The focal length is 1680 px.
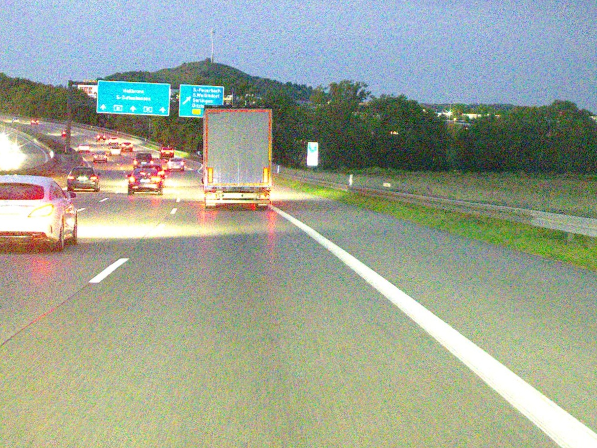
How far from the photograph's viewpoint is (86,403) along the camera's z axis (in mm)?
10870

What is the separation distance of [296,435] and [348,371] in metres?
3.10

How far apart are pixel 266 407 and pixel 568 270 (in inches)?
605

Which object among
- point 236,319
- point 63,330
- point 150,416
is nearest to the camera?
point 150,416

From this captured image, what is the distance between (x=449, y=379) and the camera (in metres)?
12.3

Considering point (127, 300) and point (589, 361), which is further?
point (127, 300)

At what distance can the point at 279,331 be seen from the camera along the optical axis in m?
15.8

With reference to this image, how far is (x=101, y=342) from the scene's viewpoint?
14.6m

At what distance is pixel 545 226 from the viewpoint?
117 ft

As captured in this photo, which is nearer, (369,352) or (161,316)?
(369,352)

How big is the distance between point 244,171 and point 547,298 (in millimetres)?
41708

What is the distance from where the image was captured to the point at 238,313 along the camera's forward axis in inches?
697

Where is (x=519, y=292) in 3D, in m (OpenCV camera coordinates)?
(2.74, 0.85, 20.84)

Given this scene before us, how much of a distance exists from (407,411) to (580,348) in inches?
163

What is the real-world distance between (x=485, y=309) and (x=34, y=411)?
8.77 metres

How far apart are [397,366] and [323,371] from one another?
2.30 ft

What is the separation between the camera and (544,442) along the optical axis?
31.0ft

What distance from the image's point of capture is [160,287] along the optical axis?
837 inches

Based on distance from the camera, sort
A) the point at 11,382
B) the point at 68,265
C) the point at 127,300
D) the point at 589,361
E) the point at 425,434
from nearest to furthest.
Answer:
the point at 425,434, the point at 11,382, the point at 589,361, the point at 127,300, the point at 68,265

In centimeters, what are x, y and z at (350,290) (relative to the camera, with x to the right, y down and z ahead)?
(66, 83, 2121)

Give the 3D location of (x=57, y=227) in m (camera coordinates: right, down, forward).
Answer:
(-4.20, 0.05, 29.19)

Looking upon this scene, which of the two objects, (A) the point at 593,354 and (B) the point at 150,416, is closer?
(B) the point at 150,416

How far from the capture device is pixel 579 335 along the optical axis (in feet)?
51.3
